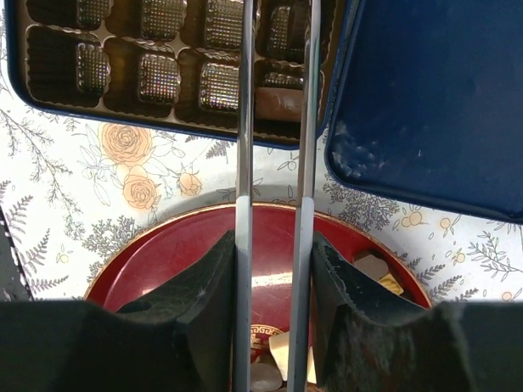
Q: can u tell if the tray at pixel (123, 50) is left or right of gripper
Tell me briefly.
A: Left, as far as I can tell.
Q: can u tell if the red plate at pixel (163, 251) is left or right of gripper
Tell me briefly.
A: Left, as far as I can tell.
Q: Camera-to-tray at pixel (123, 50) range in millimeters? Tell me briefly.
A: 226 millimeters, roughly.
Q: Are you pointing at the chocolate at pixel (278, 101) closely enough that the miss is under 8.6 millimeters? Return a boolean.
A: false
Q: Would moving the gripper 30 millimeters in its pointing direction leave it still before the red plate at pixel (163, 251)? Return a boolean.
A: true
